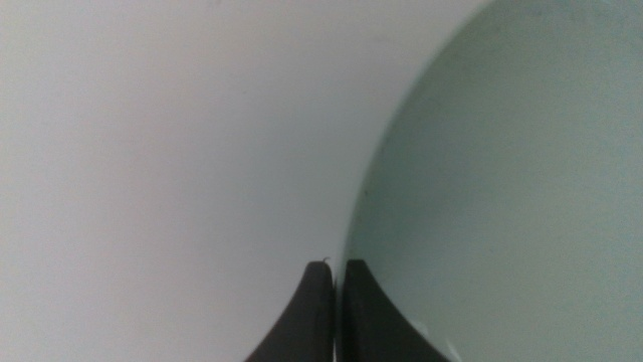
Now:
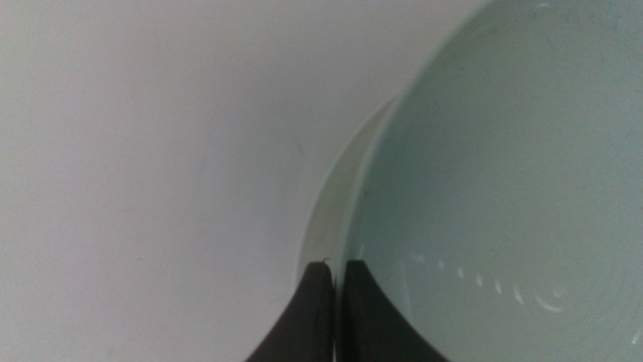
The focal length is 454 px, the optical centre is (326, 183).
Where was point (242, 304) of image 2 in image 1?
out of view
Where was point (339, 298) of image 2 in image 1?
on the gripper
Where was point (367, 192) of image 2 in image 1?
moved
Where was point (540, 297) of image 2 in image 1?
out of view
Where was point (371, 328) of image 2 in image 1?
on the gripper
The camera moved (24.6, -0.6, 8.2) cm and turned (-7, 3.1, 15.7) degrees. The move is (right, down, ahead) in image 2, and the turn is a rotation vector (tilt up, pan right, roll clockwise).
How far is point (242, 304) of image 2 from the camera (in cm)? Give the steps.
Same point in image 1: out of view, so can't triangulate
Estimated depth ~ 17.6 cm
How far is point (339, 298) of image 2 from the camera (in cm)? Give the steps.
Same point in image 1: it moves with the camera, so can't triangulate
Estimated depth ~ 11.4 cm
